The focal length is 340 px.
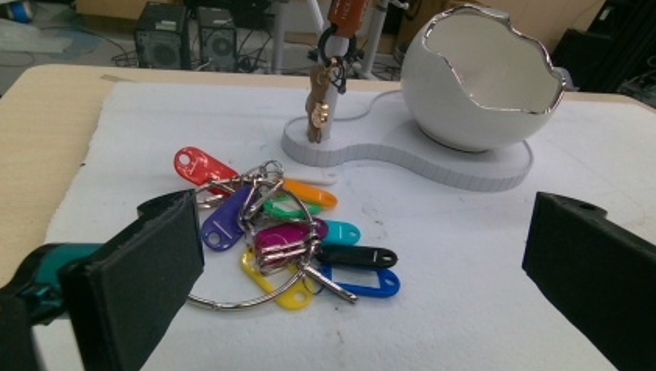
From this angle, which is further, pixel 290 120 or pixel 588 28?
pixel 588 28

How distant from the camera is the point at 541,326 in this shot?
0.639 ft

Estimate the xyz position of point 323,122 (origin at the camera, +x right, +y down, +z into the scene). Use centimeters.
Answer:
(-0.3, -4.6, 24.4)

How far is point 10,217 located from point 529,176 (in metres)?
0.411

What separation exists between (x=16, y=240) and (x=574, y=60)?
299.6 centimetres

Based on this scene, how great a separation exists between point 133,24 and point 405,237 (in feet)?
8.085

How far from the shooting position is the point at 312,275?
184 millimetres

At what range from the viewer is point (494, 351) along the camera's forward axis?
0.178 meters

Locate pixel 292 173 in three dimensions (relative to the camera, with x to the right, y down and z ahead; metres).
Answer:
(-0.027, -0.009, 0.259)

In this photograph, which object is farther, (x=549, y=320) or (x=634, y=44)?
(x=634, y=44)

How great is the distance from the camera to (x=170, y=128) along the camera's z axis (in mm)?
282

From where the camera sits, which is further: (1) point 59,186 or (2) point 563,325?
(1) point 59,186

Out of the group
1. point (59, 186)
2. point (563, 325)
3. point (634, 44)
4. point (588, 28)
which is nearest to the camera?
point (563, 325)

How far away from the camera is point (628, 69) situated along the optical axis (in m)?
1.165

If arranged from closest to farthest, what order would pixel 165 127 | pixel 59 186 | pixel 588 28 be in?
pixel 59 186 < pixel 165 127 < pixel 588 28

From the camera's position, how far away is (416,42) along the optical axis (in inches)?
11.38

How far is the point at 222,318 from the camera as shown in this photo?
16.7 cm

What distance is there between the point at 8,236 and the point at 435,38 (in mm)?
347

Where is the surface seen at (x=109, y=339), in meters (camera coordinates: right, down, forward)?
(-0.035, 0.024, 0.053)

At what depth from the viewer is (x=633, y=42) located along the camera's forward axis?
1.110 metres

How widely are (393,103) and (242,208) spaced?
0.233 m

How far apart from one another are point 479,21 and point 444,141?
4.56 inches

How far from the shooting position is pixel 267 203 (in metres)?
0.207
